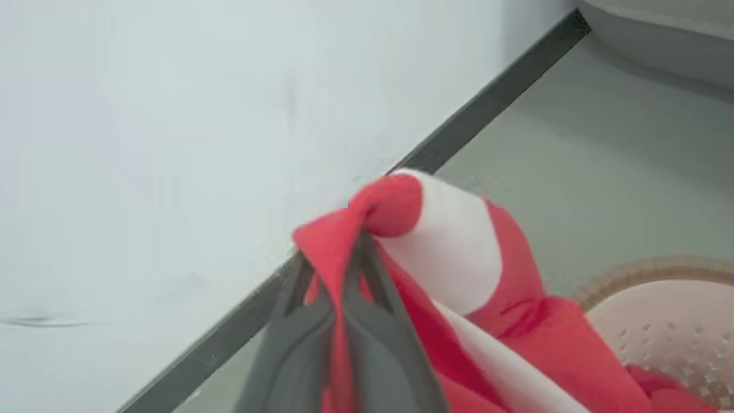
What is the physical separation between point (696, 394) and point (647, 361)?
0.030 metres

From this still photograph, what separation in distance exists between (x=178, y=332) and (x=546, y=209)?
1.155ft

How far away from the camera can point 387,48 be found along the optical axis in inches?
16.52

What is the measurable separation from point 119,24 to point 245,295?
0.882 feet

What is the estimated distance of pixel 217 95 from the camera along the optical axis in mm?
347

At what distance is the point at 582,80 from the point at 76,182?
0.507 meters

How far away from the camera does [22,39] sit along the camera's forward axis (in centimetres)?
25.9

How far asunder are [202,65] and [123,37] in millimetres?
54

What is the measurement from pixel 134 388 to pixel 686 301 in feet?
1.407

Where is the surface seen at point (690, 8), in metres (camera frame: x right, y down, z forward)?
(0.255, -0.155, 0.384)

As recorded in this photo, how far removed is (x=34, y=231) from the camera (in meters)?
0.319

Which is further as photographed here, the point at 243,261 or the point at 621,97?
the point at 621,97

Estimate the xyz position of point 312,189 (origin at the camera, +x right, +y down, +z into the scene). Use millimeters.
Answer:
(-50, -16, 451)

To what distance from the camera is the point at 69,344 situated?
1.248ft

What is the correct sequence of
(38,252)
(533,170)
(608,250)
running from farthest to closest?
(533,170)
(608,250)
(38,252)

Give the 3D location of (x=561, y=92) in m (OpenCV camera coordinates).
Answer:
(0.216, -0.127, 0.554)

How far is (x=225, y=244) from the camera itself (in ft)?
1.386

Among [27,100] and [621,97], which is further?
[621,97]

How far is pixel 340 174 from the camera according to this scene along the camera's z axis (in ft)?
1.516

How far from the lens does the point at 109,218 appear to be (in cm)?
34.6

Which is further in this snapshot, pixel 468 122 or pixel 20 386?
pixel 468 122

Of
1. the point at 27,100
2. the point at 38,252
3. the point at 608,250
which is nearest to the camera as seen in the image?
the point at 27,100

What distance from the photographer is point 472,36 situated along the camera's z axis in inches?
18.69
